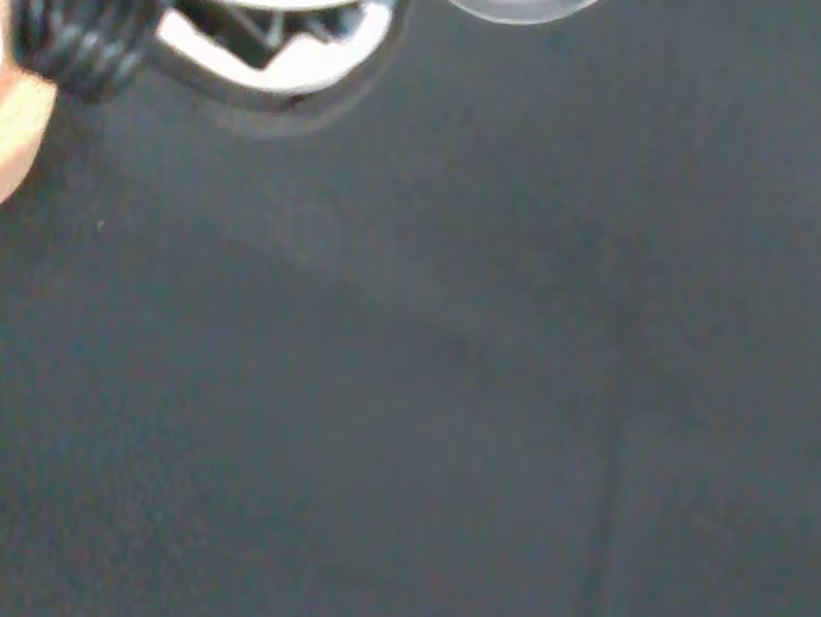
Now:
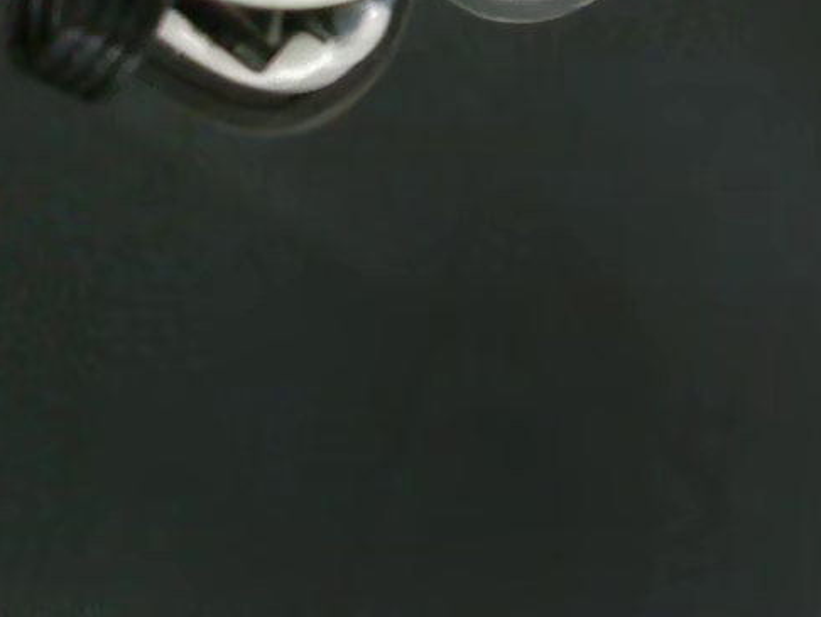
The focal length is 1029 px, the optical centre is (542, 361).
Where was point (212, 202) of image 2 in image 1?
[380, 314]
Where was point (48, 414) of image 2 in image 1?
[252, 524]
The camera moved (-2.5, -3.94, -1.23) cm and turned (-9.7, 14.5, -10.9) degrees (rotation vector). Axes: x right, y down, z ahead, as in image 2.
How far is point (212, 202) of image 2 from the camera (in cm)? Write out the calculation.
Same point in image 1: (380, 314)
Lens distortion: small
With the camera's turn undone = (380, 314) rotated by (9.7, -14.5, 10.9) degrees = (120, 66)
Parallax in y = 66 - 202 = -136 px
Pixels from centre = 66 - 361 = -295 px
Depth = (focal length * move down - pixels from centre * move ahead) / parallax = (1029 * (-3.94) - (-295) * (-1.23)) / (-136) = (-4054.26 - 362.85) / (-136) = -4417.11 / (-136) = 32.5 cm
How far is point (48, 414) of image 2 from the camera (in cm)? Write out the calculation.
Same point in image 1: (252, 524)
Lens distortion: small
With the camera's turn undone = (252, 524) rotated by (9.7, -14.5, 10.9) degrees = (-65, 267)
Parallax in y = 267 - 414 = -147 px
Pixels from centre = 267 - 361 = -94 px
Depth = (focal length * move down - pixels from centre * move ahead) / parallax = (1029 * (-3.94) - (-94) * (-1.23)) / (-147) = (-4054.26 - 115.62) / (-147) = -4169.88 / (-147) = 28.4 cm
